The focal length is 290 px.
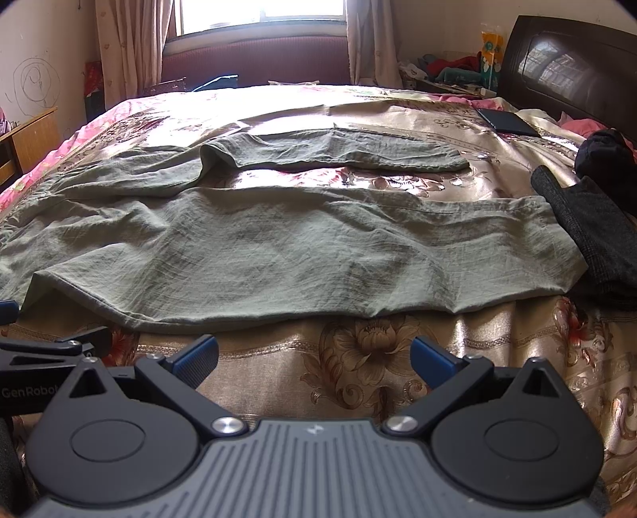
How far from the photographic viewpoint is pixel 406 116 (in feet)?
1.948

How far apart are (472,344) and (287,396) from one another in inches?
4.94

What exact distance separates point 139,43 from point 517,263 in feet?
8.139

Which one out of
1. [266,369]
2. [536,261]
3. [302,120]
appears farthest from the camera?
[302,120]

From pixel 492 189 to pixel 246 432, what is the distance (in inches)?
14.35

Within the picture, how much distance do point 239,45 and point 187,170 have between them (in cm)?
193.2

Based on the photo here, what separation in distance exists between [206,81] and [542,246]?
217.1cm

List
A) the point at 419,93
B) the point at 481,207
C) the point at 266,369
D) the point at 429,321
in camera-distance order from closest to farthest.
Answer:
the point at 266,369 < the point at 429,321 < the point at 481,207 < the point at 419,93

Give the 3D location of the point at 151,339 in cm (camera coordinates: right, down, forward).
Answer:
(-11.2, 5.0, 17.9)

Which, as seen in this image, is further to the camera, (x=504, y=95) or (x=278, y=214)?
(x=504, y=95)

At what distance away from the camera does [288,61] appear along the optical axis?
5.571 feet

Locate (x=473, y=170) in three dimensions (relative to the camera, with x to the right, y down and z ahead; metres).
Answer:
(0.220, -0.131, 0.347)

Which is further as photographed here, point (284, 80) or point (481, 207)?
point (284, 80)

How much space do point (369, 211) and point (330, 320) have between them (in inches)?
4.95

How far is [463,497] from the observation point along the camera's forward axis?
3.3cm

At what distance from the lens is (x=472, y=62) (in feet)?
4.267

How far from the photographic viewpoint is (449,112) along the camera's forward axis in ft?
2.287

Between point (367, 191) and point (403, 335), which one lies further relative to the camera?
point (367, 191)

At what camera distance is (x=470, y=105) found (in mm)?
799

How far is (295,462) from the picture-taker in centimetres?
4.6

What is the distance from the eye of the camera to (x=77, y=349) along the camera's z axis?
0.294ft

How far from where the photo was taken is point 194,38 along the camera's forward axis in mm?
1592

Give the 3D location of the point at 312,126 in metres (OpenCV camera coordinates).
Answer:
(-0.001, -0.261, 0.510)
